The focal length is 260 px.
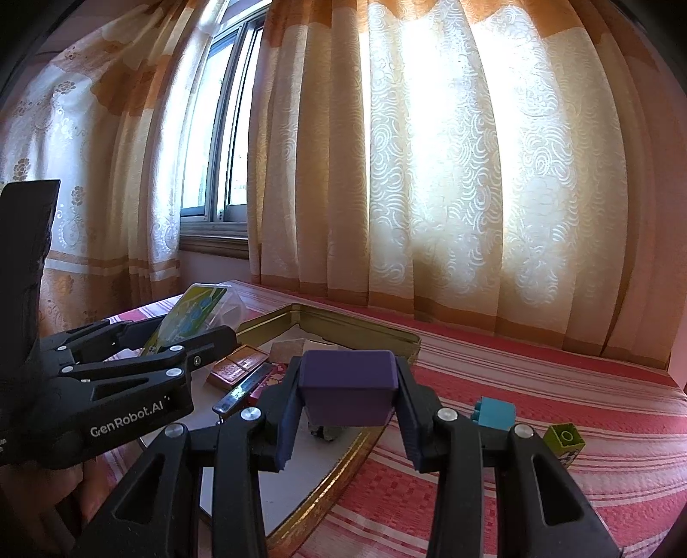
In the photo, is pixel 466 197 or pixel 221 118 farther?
pixel 221 118

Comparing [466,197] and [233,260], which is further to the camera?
[233,260]

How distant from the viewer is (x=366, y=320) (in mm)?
350

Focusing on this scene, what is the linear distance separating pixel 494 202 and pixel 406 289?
22.9 centimetres

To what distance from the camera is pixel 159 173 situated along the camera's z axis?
0.665m

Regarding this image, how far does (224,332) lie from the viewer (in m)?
0.145

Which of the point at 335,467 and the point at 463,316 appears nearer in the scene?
the point at 335,467

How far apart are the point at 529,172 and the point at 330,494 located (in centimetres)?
50.5

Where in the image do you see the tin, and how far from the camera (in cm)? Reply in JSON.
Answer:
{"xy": [355, 330], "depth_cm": 35.7}

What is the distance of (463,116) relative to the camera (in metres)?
0.340

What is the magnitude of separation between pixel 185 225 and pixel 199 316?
3.147ft

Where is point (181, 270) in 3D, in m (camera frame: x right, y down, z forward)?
(-0.649, -0.099, 0.883)

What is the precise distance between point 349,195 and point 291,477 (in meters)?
0.456

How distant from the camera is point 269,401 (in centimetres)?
8.2

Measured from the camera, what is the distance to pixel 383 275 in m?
0.497

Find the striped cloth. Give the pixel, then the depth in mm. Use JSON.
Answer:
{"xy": [537, 377], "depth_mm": 301}

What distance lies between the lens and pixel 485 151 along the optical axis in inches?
13.38

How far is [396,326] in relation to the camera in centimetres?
46.6

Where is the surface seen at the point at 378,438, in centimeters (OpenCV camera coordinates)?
(2.7, 12.6, 20.7)
